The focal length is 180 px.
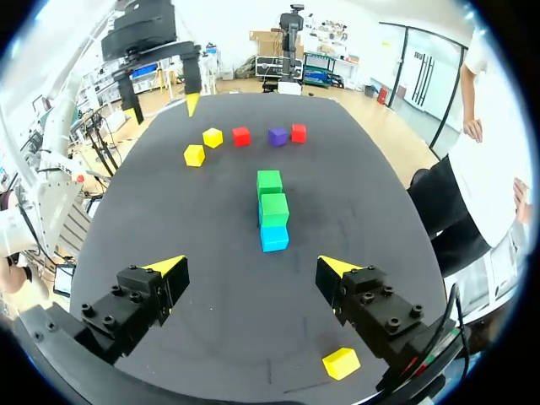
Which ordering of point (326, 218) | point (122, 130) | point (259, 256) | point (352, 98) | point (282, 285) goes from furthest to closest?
1. point (352, 98)
2. point (122, 130)
3. point (326, 218)
4. point (259, 256)
5. point (282, 285)

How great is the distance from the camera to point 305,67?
9.832 feet

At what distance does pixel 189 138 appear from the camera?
0.396 metres

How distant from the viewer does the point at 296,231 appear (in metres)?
0.249

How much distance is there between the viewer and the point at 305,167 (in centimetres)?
33.5

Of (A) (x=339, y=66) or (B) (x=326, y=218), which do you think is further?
(A) (x=339, y=66)

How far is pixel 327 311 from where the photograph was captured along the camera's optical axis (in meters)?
0.175

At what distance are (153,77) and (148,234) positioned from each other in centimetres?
458.4

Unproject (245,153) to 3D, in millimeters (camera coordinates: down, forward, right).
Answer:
(-88, 358, -29)

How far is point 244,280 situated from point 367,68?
16.193 ft

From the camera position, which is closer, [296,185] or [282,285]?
[282,285]

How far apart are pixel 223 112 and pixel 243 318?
50.9cm

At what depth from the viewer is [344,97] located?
2819 mm

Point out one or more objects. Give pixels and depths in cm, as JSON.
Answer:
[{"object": "blue cubes", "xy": [274, 239], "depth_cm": 21.2}]

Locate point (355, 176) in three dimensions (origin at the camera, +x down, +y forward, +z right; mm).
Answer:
(-41, 324, 195)

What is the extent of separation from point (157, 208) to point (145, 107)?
3.389m

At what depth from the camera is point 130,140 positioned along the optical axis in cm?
179.4

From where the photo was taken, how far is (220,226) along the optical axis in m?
0.252
